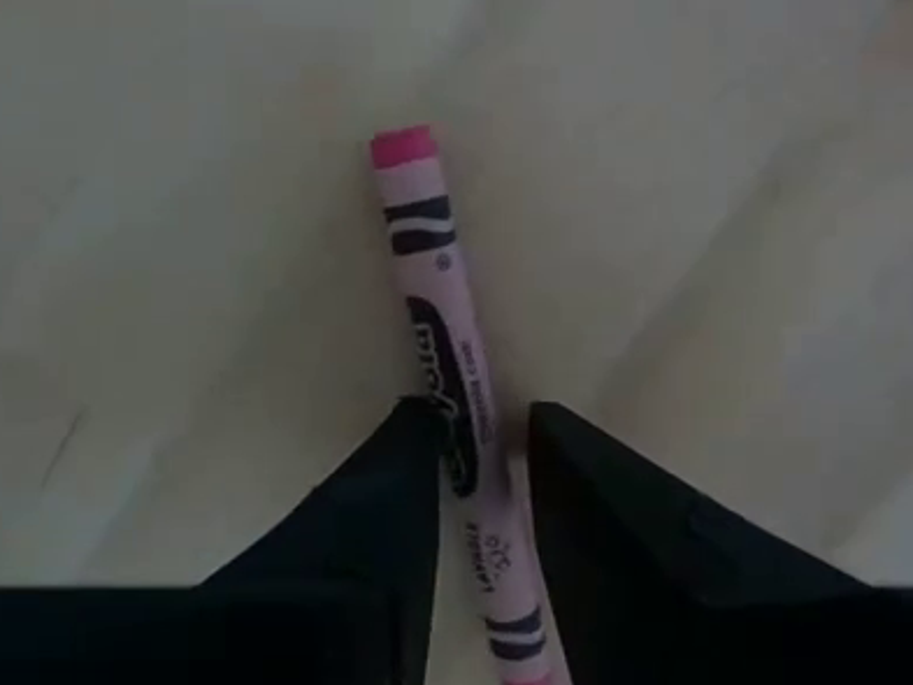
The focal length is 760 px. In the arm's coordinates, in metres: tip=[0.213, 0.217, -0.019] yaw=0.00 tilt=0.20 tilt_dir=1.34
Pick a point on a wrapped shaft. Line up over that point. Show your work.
Wrapped shaft: at (470, 423)
Where the gripper would land: (489, 431)
Gap right in the image ≈ -0.004 m
Gap up in the image ≈ 0.004 m
Image right, in the arm's axes = (cos(yaw), sin(yaw)) = (cos(0.00), sin(0.00)) = (1.000, 0.000)
Image up, in the arm's axes = (-sin(yaw), cos(yaw)) = (0.000, 1.000)
Move = gap right * image right + gap up * image up = -0.004 * (1.000, 0.000) + 0.004 * (0.000, 1.000) = (-0.004, 0.004) m
Goal = tip + move = (0.213, 0.217) + (-0.004, 0.004) = (0.209, 0.221) m
Length of the move = sqrt((-0.004)^2 + 0.004^2) = 0.006 m
Lined up before moving (within 0.02 m)? 0.006 < 0.02, so yes
